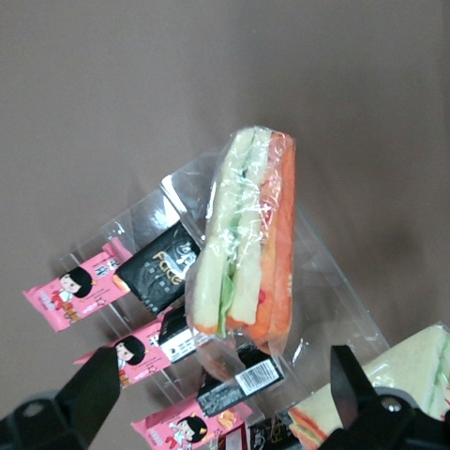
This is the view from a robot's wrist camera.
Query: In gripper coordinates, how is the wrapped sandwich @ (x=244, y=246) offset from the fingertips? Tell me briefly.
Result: Shift 0.6 centimetres right, 3.7 centimetres up and 4.2 centimetres forward.
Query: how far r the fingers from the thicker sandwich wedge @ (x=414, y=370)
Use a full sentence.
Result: From the end effector fingertips to the thicker sandwich wedge @ (x=414, y=370) it is 17.1 centimetres.
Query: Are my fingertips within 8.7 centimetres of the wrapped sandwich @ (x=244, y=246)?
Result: Yes
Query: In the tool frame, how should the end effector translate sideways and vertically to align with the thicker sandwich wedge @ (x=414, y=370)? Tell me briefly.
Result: You'd move 12.7 centimetres right and 6.3 centimetres down.
